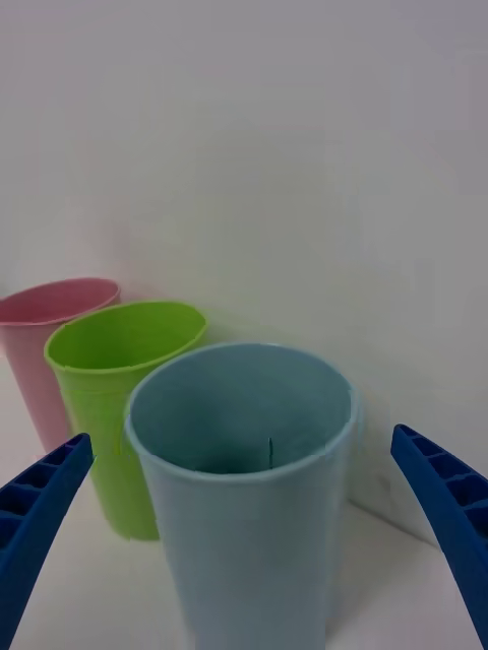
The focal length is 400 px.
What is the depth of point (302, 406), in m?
0.360
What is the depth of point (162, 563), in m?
0.409
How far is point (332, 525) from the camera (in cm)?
28.2
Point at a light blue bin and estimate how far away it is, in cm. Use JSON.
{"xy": [241, 551], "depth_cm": 25.4}
